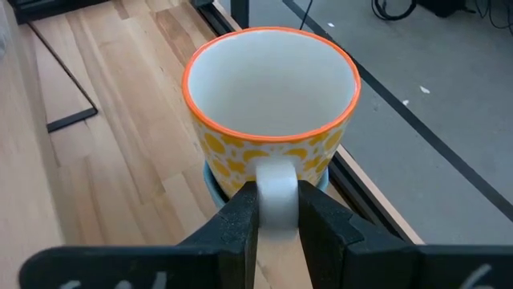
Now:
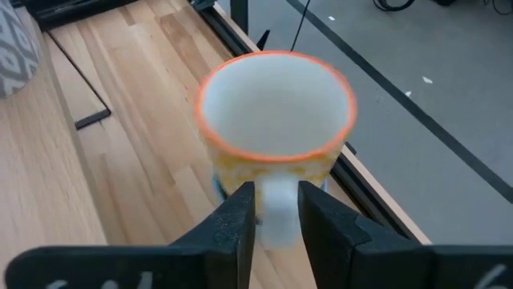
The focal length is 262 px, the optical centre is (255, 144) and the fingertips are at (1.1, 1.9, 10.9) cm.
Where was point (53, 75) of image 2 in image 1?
[28, 69]
